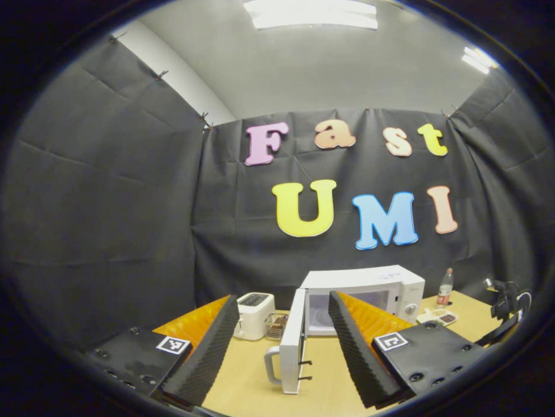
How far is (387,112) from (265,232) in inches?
51.92

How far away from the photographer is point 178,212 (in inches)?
39.53

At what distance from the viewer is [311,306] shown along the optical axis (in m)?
0.561

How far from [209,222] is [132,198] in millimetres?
494

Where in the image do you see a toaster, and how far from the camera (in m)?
[253,314], 0.579 m

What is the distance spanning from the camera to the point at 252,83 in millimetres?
2212

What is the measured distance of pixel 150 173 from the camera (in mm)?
840

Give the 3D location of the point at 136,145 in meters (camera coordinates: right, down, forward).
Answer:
(-0.751, -0.383, 0.743)

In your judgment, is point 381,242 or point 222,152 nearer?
point 381,242

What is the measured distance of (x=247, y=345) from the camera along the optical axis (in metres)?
0.532

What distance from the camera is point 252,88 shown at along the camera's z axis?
2309 mm

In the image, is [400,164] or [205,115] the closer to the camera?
[400,164]

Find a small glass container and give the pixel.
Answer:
[276,326]

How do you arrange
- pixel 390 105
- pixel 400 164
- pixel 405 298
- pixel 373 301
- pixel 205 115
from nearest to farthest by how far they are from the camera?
pixel 405 298, pixel 373 301, pixel 400 164, pixel 205 115, pixel 390 105

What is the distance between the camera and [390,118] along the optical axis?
105.0cm

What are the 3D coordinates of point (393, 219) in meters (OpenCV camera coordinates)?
(0.630, 0.064, 0.888)

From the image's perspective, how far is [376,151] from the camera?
1.011 metres

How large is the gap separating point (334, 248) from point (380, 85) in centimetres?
250.7

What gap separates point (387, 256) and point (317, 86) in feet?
8.415
